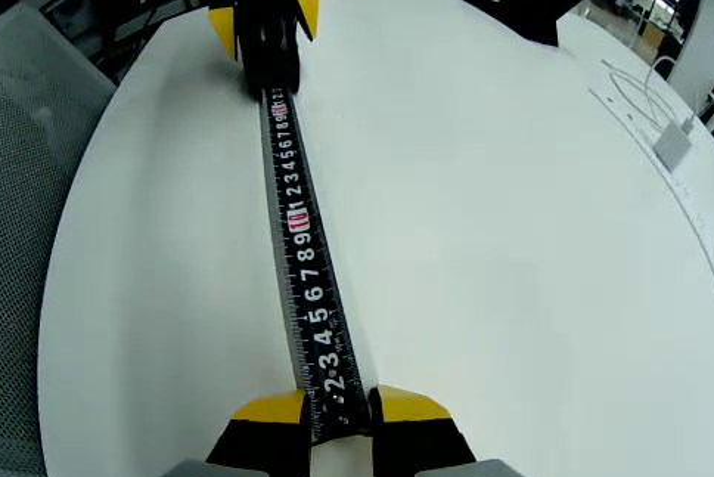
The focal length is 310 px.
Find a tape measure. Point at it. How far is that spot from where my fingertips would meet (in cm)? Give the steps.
Where the fingertips would meet: at (342, 388), depth ≈ 12.5 cm
Tape measure: at (317, 333), depth ≈ 13.1 cm
Forward = object depth − fingertip depth = 13.1 − 12.5 = 0.6 cm
Right of the fingertips ≈ -1.0 cm
Down from the fingertips ≈ -2.4 cm
Distance = √(forward² + right² + down²) = √(0.6² + (-1.0)² + (-2.4)²) = 2.7 cm
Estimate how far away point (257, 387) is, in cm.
12.8
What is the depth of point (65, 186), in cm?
21.3
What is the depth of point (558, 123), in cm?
21.8
